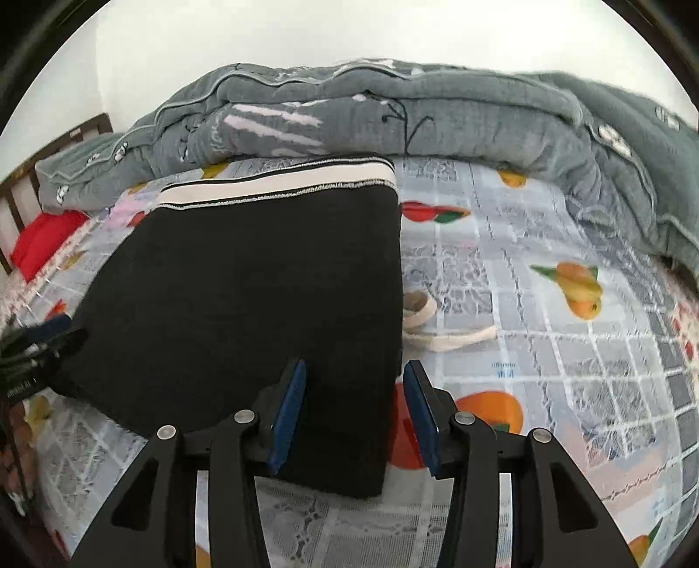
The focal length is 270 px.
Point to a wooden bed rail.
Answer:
(26, 183)

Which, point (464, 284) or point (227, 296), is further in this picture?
point (464, 284)

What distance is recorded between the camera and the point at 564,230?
257mm

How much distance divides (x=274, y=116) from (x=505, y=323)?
396 millimetres

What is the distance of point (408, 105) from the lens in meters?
0.289

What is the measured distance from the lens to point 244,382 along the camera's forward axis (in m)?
0.125

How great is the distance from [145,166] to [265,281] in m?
0.614

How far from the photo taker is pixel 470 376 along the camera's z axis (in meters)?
0.142

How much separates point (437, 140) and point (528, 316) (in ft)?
0.877

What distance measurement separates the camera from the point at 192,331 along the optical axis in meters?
0.141

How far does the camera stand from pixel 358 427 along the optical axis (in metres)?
0.107

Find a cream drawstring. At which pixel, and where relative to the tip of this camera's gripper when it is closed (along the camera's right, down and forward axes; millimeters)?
(437,337), offset (51, -12, 35)

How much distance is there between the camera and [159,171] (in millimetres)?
445

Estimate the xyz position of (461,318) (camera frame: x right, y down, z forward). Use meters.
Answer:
(0.073, 0.014, 0.175)

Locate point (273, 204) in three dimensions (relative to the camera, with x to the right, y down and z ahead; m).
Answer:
(-0.063, -0.073, 0.196)

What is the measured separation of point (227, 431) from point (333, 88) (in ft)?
1.375

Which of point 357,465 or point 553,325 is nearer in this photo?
point 357,465

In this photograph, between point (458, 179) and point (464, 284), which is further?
point (458, 179)

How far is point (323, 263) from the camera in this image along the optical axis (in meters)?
0.154
